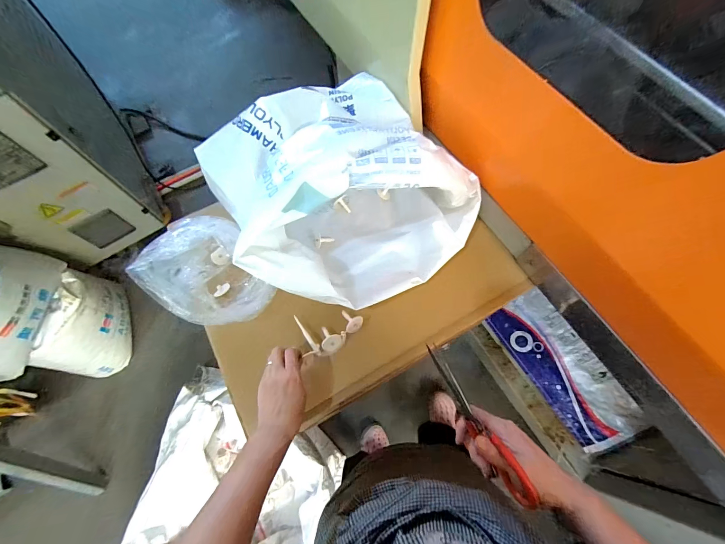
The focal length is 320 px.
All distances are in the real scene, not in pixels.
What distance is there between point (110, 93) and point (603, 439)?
8.173ft

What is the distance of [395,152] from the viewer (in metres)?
0.428

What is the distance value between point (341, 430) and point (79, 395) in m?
0.921

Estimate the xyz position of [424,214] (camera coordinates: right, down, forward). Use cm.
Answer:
(12.1, -11.1, 61.6)

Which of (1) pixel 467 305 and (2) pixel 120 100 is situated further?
(2) pixel 120 100

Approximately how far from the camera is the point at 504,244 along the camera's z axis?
2.066 feet

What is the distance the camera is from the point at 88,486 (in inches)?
41.65

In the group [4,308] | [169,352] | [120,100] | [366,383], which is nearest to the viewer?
[366,383]

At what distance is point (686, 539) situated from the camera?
27.32 inches

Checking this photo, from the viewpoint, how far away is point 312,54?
5.823 ft

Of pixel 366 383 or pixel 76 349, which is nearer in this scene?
pixel 366 383

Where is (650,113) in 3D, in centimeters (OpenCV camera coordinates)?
(45.5, -25.1, 49.9)

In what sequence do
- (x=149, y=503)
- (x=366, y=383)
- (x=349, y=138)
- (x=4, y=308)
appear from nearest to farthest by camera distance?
(x=349, y=138) < (x=366, y=383) < (x=4, y=308) < (x=149, y=503)

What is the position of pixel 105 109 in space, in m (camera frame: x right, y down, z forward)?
(-0.936, -0.591, 1.151)

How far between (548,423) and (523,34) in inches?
43.49

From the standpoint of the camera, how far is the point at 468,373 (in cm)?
120.4

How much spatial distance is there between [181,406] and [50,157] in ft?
2.632

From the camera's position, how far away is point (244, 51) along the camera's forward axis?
5.780 ft

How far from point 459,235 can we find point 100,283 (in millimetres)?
1266

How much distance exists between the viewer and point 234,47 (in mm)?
1750

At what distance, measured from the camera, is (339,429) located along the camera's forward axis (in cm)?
115.2

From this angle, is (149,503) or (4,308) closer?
(4,308)

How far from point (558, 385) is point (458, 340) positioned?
34.9 cm
